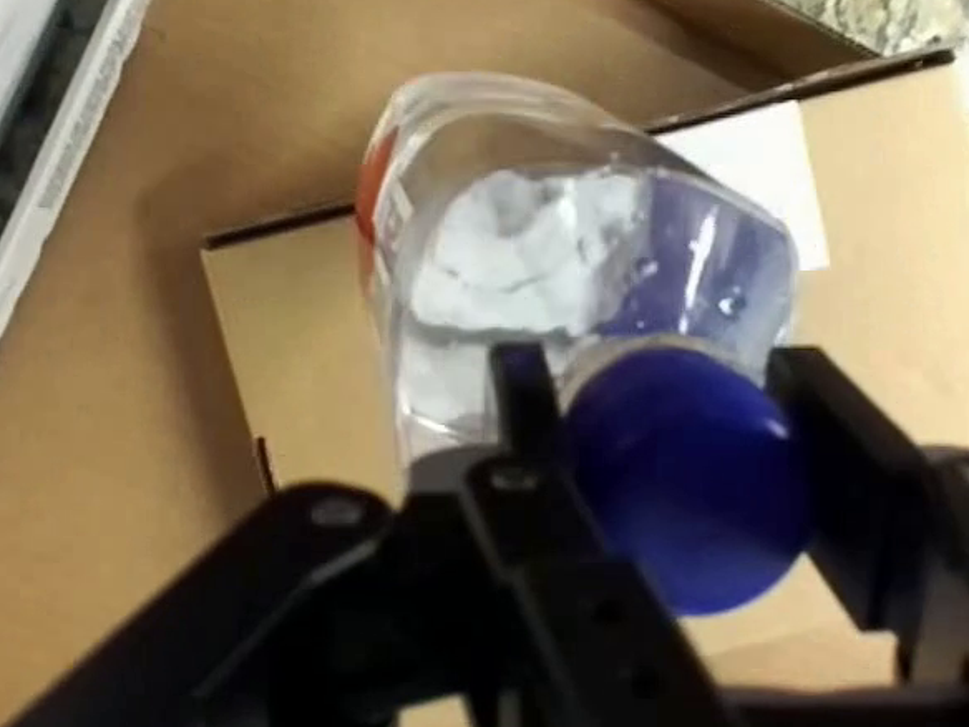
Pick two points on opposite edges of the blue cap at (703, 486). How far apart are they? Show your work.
Real span ≈ 3.4 cm
Edges: (601, 371), (782, 574)
Span in pixels = √((782 − 601)² + (574 − 371)²) = 272 px
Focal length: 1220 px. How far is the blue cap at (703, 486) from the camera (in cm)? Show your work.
Distance = focal length × real span / span in pixels = 1220 × 3.4 / 272 = 15.2 cm
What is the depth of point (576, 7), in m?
0.40
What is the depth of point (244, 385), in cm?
35.6
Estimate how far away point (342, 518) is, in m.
0.12
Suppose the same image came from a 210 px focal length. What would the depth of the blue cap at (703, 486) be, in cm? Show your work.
Distance = focal length × real span / span in pixels = 210 × 3.4 / 272 = 2.6 cm
